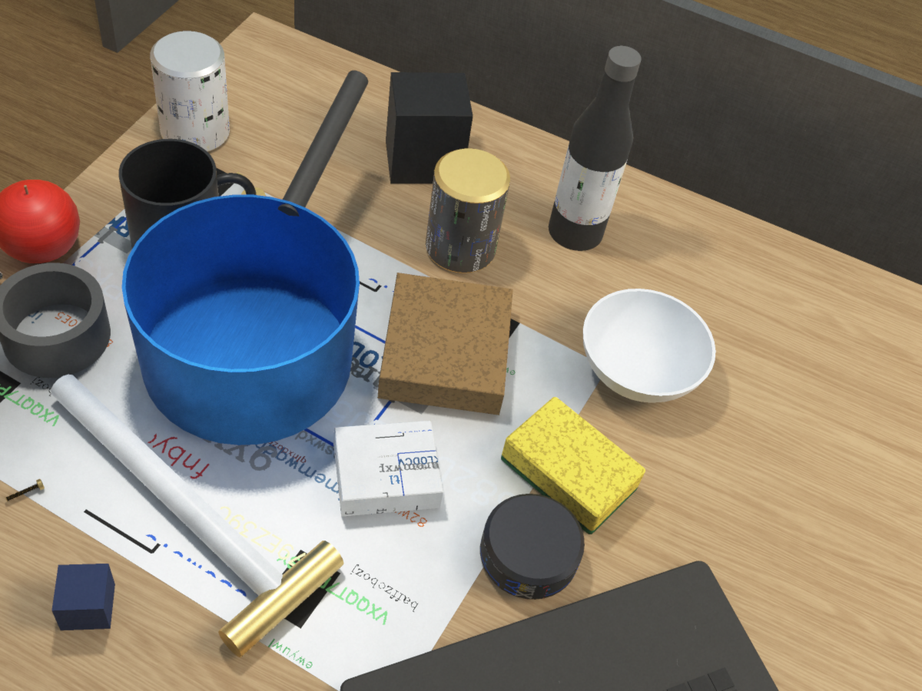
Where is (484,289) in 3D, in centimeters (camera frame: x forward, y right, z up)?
(107.7, 2.3, 5.4)

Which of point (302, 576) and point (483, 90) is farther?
point (483, 90)

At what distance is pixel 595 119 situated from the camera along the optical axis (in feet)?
3.440

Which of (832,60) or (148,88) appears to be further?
(148,88)

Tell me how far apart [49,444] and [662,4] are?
0.791 m

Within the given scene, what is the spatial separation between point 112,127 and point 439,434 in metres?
1.577

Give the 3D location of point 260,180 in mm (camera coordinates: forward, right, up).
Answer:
(1181, -215, 176)

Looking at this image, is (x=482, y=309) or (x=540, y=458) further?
(x=482, y=309)

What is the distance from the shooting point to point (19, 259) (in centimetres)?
105.1

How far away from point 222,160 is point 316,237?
23.5 centimetres

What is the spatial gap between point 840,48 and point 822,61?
68.15 inches

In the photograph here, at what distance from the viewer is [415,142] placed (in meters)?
1.155

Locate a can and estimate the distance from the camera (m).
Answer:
(190, 88), 1.119 m

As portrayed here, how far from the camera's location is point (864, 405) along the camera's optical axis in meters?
1.087

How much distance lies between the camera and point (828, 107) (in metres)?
1.225

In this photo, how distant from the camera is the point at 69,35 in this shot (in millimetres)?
2472

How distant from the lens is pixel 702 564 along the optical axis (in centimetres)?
94.6

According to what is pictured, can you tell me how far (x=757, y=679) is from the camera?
0.889 metres
